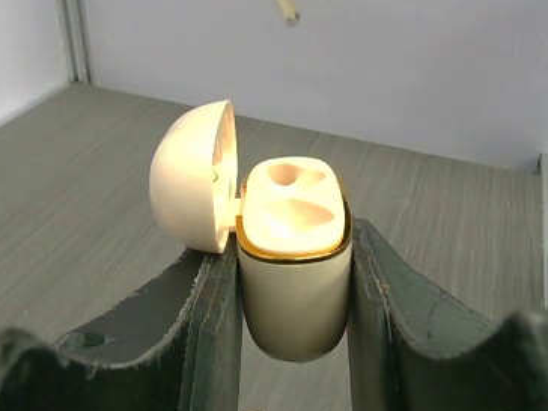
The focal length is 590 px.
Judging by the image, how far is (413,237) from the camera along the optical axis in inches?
24.71

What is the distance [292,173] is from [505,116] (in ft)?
2.304

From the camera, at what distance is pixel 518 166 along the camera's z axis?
78.6 centimetres

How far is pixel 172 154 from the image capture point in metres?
0.107

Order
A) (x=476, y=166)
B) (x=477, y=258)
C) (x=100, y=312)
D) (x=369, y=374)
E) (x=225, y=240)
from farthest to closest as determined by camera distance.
(x=476, y=166) → (x=477, y=258) → (x=100, y=312) → (x=225, y=240) → (x=369, y=374)

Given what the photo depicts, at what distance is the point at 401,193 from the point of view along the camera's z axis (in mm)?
696

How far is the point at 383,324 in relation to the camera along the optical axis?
0.268 feet

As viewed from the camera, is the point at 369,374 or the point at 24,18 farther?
the point at 24,18

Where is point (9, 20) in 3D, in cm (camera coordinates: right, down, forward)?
(-36.8, -25.9, 82.4)

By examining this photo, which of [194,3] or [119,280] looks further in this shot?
[194,3]

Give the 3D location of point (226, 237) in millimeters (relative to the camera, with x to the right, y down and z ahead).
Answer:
(-9, 6, 120)

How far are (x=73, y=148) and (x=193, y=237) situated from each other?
2.306 ft

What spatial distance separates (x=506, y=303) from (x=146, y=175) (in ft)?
1.399

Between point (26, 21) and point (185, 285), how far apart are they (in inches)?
34.44

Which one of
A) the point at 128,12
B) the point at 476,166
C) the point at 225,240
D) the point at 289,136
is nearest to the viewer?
the point at 225,240

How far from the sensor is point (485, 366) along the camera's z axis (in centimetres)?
4.2

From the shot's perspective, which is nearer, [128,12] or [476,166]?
[476,166]

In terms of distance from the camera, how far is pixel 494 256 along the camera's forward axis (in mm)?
604

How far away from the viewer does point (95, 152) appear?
2.496ft

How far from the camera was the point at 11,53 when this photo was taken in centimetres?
84.3

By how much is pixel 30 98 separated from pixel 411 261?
62.7cm

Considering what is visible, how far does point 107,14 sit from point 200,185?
0.878 metres

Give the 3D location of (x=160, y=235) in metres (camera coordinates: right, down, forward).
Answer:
(-0.116, 0.030, 0.623)
